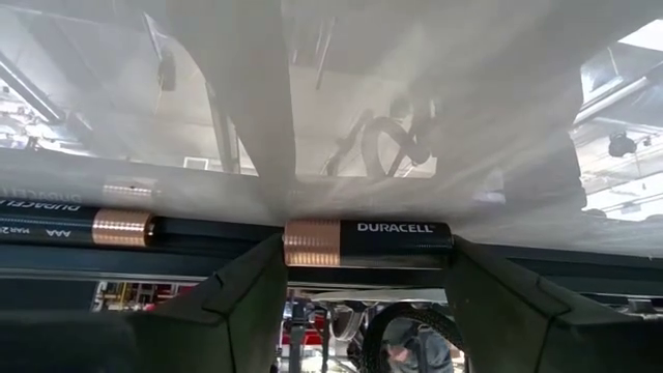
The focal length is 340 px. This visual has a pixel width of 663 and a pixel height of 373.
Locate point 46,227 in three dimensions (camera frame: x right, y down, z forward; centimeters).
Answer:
(-8.1, 1.0, 9.3)

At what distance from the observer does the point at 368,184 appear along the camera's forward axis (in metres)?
0.079

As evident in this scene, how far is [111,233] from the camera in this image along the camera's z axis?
0.095 meters

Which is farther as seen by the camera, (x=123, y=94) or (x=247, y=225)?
(x=247, y=225)

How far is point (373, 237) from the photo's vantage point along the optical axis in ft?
0.320

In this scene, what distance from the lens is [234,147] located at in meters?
0.063

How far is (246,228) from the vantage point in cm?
11.3

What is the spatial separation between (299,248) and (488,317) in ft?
0.166

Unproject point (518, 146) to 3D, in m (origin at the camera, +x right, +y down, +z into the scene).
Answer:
(0.033, -0.008, 0.060)

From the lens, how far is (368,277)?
114 mm

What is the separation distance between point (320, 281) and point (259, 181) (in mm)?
47

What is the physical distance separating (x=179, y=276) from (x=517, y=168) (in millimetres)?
100

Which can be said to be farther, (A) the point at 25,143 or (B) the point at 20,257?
(B) the point at 20,257

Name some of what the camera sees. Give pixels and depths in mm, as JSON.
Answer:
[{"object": "black-and-copper battery", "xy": [383, 240], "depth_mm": 97}]

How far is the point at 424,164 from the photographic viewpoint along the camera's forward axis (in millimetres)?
68

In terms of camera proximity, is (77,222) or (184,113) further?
(77,222)

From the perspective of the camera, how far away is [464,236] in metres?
0.125
